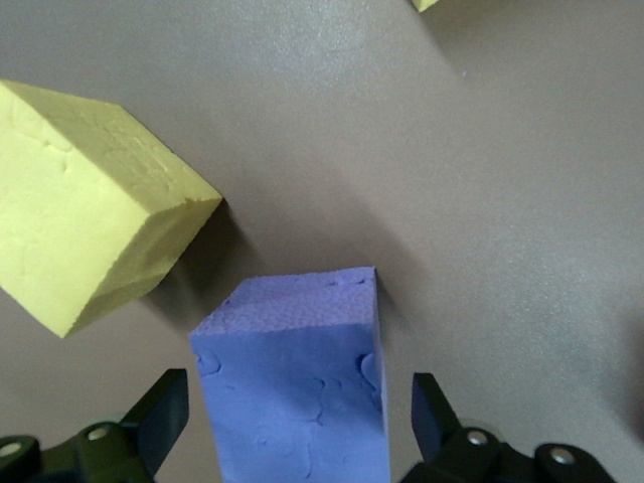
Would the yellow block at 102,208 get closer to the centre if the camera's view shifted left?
yes
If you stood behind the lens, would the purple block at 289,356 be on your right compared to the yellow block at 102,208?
yes
